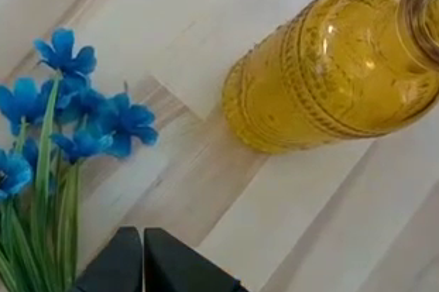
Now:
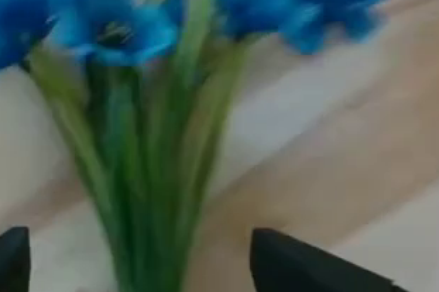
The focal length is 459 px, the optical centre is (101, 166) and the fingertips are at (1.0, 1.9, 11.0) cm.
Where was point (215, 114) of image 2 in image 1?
[72, 209]
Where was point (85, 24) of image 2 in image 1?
out of view
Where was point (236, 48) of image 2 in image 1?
[74, 166]
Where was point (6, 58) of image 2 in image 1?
out of view
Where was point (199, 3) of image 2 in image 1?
[44, 146]
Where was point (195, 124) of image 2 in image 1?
[62, 219]
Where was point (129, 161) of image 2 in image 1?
[23, 251]
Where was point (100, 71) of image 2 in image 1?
out of view
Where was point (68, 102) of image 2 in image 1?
out of view
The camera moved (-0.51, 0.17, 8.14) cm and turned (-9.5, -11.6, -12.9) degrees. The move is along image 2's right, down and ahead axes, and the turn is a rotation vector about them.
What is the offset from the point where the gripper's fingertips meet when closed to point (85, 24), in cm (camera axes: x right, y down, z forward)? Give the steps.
In image 1: out of view, so can't triangulate
Estimated depth ≈ 12.8 cm
Right of the camera = (x − centre x) × depth / focal length = (85 − 101) × 12.8 / 459 = -0.4 cm
Down from the camera = (y − centre y) × depth / focal length = (24 − 166) × 12.8 / 459 = -4.0 cm
Offset = (right, down, depth) − fingertips = (-0.4, -4.0, 12.8) − (1.0, 1.9, 11.0) = (-1.4, -5.9, 1.8) cm
Would the fingertips close on that exact spot? no
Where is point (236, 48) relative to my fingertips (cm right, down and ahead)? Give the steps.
In image 1: (74, 166)
Lens distortion: small
With the camera's turn undone = (74, 166) rotated by (9.5, 11.6, 12.9) degrees = (177, 94)
Shift in x = 177 − 236 = -59 px
Pixels from centre = 177 − 101 = 76 px
Depth = (focal length × move right − pixels from centre × move ahead) / shift = (459 × (-0.51) − 76 × 8.14) / (-59) = (-234.09 − 618.64) / (-59) = -852.73 / (-59) = 14.5 cm
Right of the camera = (x − centre x) × depth / focal length = (236 − 101) × 14.5 / 459 = 4.3 cm
Down from the camera = (y − centre y) × depth / focal length = (48 − 166) × 14.5 / 459 = -3.7 cm
Offset = (right, down, depth) − fingertips = (4.3, -3.7, 14.5) − (1.0, 1.9, 11.0) = (3.3, -5.6, 3.5) cm
Would the fingertips close on that exact spot? no
